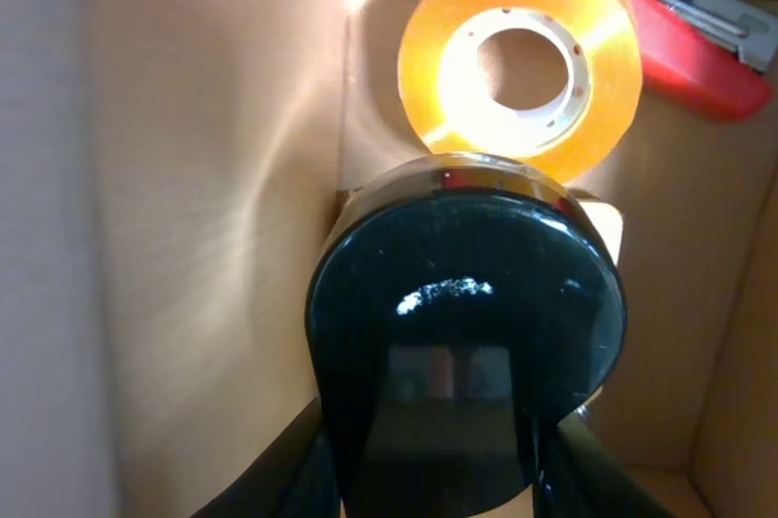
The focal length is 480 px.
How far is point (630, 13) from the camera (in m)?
0.103
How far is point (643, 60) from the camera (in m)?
0.113
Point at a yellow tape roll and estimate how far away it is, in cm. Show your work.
Position in the image: (562, 135)
Endpoints: (400, 85), (640, 85)
Size in the image = 640 - 400 = 240 px
Actual size ≈ 5.5 cm
Distance = focal length · actual size / size in the image = 480 · 5.5 / 240 = 11.0 cm
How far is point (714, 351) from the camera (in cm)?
15.0
